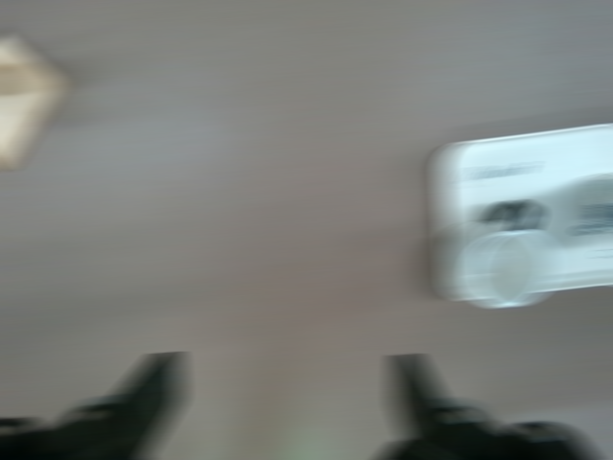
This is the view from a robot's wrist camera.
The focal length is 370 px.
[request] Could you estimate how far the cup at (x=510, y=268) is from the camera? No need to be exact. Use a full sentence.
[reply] The estimated depth of the cup at (x=510, y=268) from the camera is 507 mm.
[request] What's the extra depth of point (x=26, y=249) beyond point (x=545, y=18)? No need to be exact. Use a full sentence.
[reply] The offset in depth of point (x=26, y=249) relative to point (x=545, y=18) is 84 mm.
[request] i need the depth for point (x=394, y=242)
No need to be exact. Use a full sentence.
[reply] Looking through the camera, point (x=394, y=242) is about 522 mm away.
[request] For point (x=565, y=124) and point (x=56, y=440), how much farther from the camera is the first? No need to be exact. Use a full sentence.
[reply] From the viewpoint, point (x=565, y=124) is farther than point (x=56, y=440) by approximately 378 mm.
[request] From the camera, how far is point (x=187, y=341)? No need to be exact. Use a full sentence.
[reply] The depth of point (x=187, y=341) is 565 mm.
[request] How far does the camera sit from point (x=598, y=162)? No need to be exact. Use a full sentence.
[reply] The camera sees point (x=598, y=162) at a depth of 487 mm.
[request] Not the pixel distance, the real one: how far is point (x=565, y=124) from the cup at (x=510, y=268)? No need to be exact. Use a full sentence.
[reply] The real-world distance between point (x=565, y=124) and the cup at (x=510, y=268) is approximately 201 mm.
